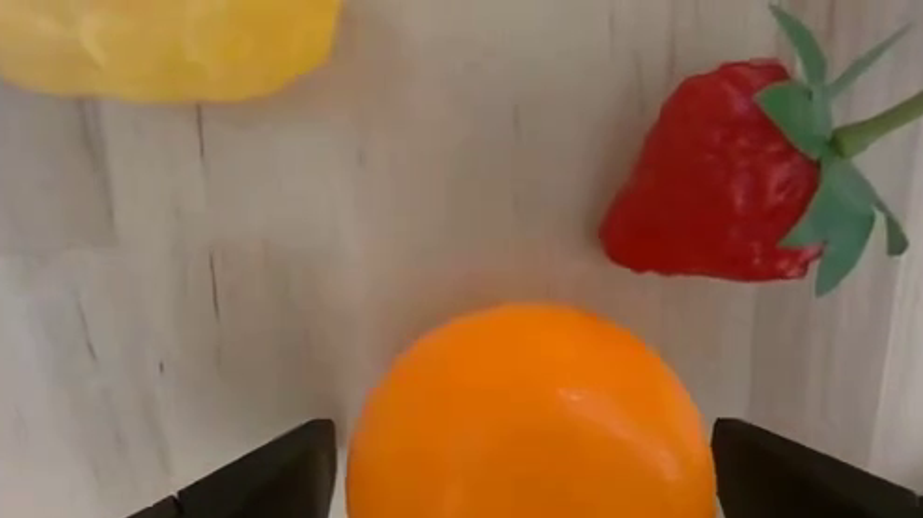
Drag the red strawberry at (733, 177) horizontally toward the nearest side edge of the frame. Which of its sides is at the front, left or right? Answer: Right
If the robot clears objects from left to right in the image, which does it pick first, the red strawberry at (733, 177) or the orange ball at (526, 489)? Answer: The orange ball
